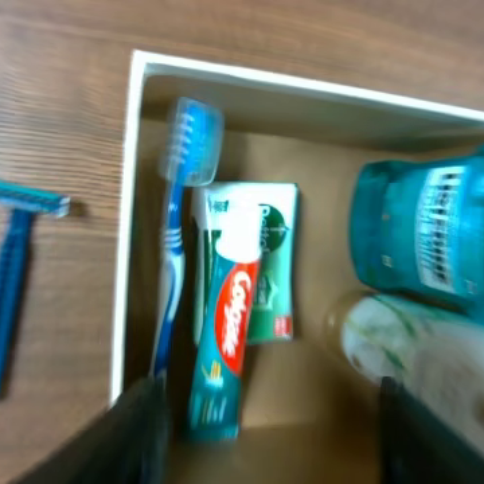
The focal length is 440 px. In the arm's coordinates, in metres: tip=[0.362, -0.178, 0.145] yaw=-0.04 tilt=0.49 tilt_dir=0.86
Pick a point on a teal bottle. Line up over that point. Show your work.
Teal bottle: at (453, 217)
Going straight down, the gripper lands at: (186, 284)
Offset right in the image: about 0.103 m
Offset up in the image: about 0.039 m
Image right, in the arm's axes = (cos(yaw), sin(yaw)) = (cos(-0.04), sin(-0.04)) = (0.999, -0.040)
Image up, in the arm's axes = (-sin(yaw), cos(yaw)) = (0.040, 0.999)
Move = offset right * image right + offset up * image up = 0.103 * (0.999, -0.040) + 0.039 * (0.040, 0.999) = (0.104, 0.035) m
Goal = tip + move = (0.362, -0.178) + (0.104, 0.035) = (0.466, -0.143) m
Length of the move = sqrt(0.104^2 + 0.035^2) = 0.110 m
Lined up before the move (within 0.02 m)? 0.110 >= 0.02, so no
